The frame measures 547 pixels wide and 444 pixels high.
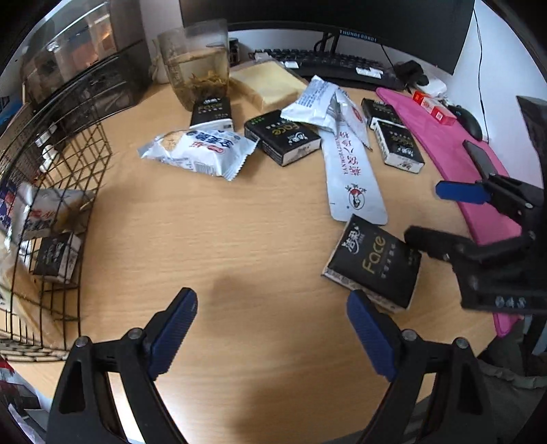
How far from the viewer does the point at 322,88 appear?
0.636 ft

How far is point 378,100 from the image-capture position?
27.1 centimetres

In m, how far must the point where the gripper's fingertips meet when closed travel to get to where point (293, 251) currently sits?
0.031

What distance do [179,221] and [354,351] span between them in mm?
160

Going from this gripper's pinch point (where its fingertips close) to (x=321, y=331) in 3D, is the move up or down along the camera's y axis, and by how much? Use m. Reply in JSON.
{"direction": "down", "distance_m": 0.028}

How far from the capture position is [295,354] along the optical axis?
11.4 cm

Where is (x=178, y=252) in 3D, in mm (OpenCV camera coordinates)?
(-69, 15, 145)

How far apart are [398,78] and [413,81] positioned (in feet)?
0.240

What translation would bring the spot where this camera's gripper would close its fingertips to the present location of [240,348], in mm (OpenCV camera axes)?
(-19, 37, -15)

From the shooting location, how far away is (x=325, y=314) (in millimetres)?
126

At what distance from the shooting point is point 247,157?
0.619ft

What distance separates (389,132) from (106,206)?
31.5 cm

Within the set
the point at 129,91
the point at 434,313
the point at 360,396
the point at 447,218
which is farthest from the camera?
the point at 129,91

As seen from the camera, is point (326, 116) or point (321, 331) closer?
point (321, 331)

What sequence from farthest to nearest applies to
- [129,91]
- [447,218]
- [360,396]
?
[129,91]
[447,218]
[360,396]

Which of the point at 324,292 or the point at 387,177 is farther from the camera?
the point at 387,177

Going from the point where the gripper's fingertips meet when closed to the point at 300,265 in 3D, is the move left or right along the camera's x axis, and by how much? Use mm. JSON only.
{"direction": "right", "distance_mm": 20}

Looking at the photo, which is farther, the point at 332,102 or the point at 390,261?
the point at 332,102

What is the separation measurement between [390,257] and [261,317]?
9.3 centimetres

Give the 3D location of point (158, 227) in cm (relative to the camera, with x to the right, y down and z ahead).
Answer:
(-9.2, -0.4, 15.4)

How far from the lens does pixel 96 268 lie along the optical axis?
0.136 meters

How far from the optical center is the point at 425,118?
25.6 centimetres

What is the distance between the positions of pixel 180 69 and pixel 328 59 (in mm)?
292

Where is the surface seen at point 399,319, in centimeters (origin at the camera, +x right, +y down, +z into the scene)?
(9.2, 6.2, 12.1)

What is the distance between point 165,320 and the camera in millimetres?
77

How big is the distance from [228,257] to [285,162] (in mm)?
95

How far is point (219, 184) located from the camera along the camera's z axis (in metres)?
0.174
